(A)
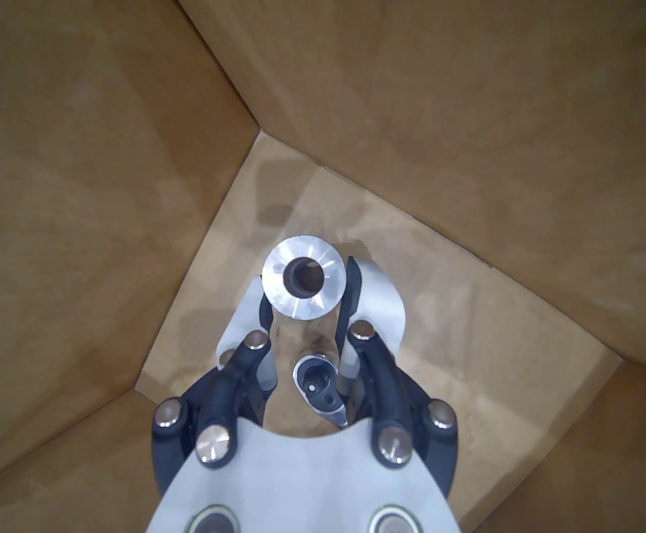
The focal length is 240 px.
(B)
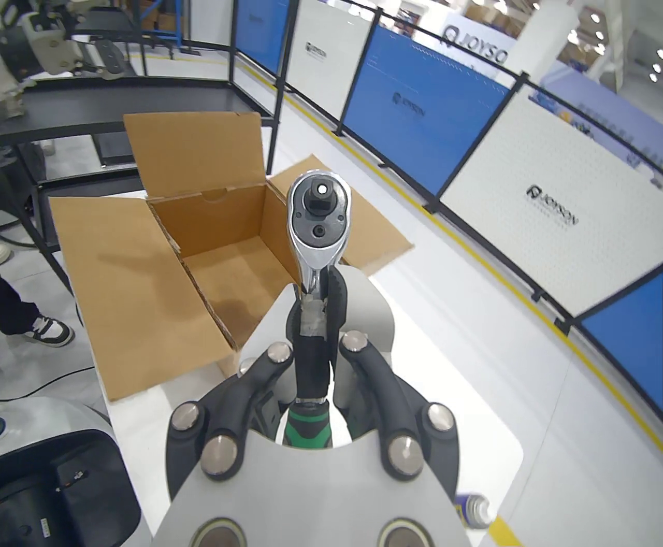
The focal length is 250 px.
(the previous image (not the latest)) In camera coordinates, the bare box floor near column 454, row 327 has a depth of 0.16m.
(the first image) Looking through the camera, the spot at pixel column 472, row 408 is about 0.16m away.
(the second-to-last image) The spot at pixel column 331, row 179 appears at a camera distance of 0.16m.
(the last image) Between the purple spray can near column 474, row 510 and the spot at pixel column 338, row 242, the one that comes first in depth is the spot at pixel column 338, row 242.
